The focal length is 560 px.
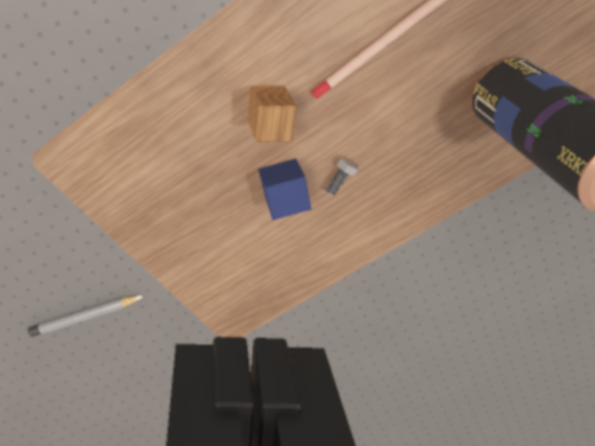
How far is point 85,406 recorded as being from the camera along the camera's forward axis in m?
0.562

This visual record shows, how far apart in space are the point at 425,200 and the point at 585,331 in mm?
281

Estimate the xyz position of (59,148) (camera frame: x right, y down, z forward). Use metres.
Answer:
(-0.177, -0.056, 0.396)

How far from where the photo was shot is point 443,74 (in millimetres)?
438

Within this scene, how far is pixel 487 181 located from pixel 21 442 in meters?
0.531

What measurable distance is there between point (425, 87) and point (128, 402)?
41.7cm

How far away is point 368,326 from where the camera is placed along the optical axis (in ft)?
1.912

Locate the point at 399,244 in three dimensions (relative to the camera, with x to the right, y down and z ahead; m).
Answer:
(0.089, 0.019, 0.528)

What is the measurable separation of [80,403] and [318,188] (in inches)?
13.08

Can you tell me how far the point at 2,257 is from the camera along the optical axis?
438mm

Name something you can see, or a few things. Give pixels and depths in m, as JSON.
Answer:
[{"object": "pen", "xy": [395, 32], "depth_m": 0.402}, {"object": "block", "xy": [271, 113], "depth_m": 0.378}, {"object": "can", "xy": [572, 135], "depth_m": 0.360}, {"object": "bolt", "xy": [342, 174], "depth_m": 0.455}]

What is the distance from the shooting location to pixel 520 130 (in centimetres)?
39.8

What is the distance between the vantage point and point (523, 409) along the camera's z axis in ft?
2.370

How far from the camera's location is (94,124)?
0.392 m

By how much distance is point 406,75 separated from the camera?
0.431 m
